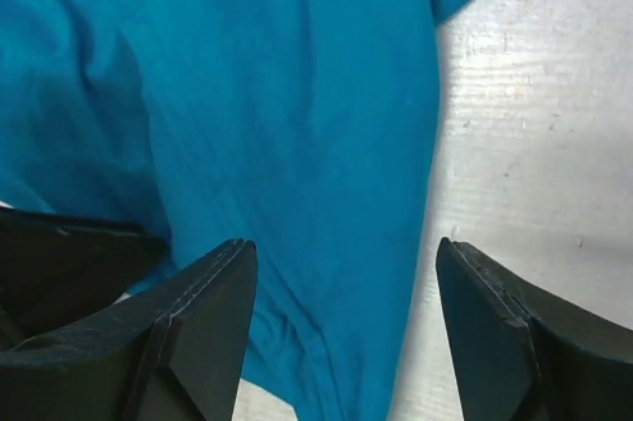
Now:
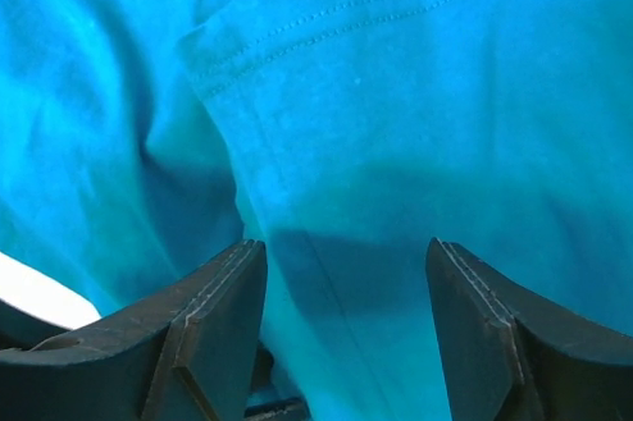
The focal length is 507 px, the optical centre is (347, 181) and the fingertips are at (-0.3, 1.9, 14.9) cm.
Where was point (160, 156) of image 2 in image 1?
[96, 82]
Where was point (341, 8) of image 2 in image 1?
out of view
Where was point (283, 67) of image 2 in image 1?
out of view
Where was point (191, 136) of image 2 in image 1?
[116, 63]
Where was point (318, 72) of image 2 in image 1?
out of view
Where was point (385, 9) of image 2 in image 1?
out of view
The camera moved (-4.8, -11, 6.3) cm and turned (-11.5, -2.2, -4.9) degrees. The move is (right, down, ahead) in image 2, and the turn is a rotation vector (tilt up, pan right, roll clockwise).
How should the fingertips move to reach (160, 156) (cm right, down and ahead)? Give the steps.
In image 1: (96, 82)
Lens distortion: small
Corrected for the turn = (96, 82) rotated by (11.5, 2.2, 4.9) degrees = (118, -48)
Disparity in y = -48 - 156 = -204 px
Pixels from centre = -48 - 181 = -229 px
Depth = (focal length · move down - pixels from centre · move ahead) / disparity = (507 · (-11) - (-229) · 6.3) / (-204) = (-5577 - (-1442.7)) / (-204) = -4134.3 / (-204) = 20.3 cm
Right of the camera = (x - centre x) · depth / focal length = (160 - 347) · 20.3 / 507 = -7.5 cm
Down from the camera = (y - centre y) · depth / focal length = (156 - 181) · 20.3 / 507 = -1.0 cm
From the fingertips = (right, down, depth) - fingertips = (-7.5, -1.0, 20.3) - (-0.3, 1.9, 14.9) = (-7.2, -2.9, 5.4) cm
Between the fingers? no
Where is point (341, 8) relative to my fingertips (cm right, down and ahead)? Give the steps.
In image 1: out of view, so can't triangulate
Depth by eye ≈ 15.5 cm
Right of the camera = (x - centre x) · depth / focal length = (341 - 347) · 15.5 / 507 = -0.2 cm
Down from the camera = (y - centre y) · depth / focal length = (8 - 181) · 15.5 / 507 = -5.3 cm
From the fingertips = (right, down, depth) - fingertips = (-0.2, -5.3, 15.5) - (-0.3, 1.9, 14.9) = (0.1, -7.2, 0.6) cm
Between the fingers? no
